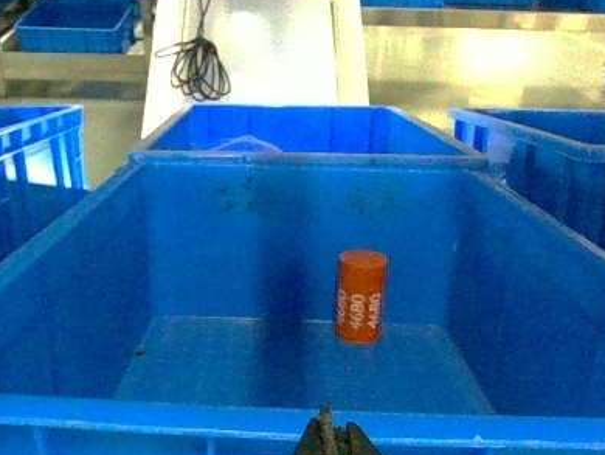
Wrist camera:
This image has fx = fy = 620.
Give me a length estimate for the orange cap at (x=360, y=267). Report lengths in cm. No need to be exact. Format: JSON

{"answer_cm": 8}

Jaw opening for the orange cap at (x=360, y=267), in cm? No need to be exact. Format: JSON

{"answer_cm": 4}

